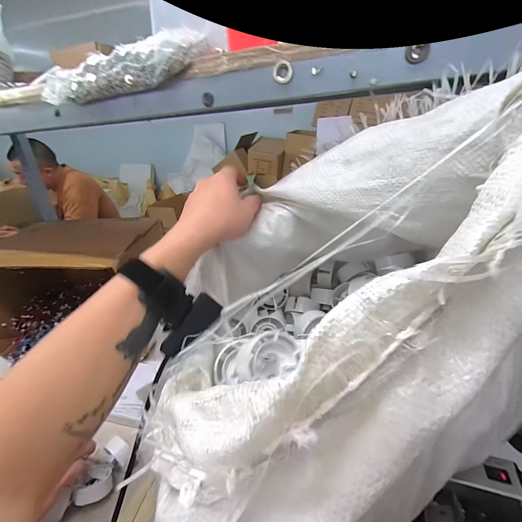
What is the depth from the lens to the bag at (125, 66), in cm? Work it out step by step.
Edges: (42, 100), (207, 42)
Physical size across the line of sight ≈ 19.6 cm
Apparent size = √((207 - 42)² + (100 - 42)²) = 175 px
Focal length ≈ 300 px
Depth = focal length × physical size / apparent size = 300 × 19.6 / 175 = 33.6 cm
